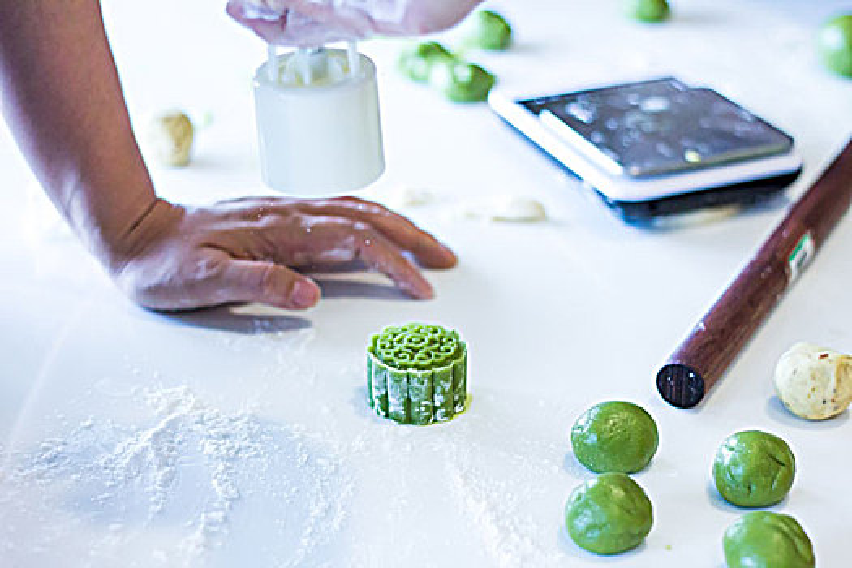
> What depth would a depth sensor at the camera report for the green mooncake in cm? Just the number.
84.6
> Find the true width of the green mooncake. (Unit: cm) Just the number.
5.1
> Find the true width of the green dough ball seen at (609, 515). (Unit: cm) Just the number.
3.9
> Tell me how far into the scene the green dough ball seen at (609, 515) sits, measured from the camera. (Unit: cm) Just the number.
77.8
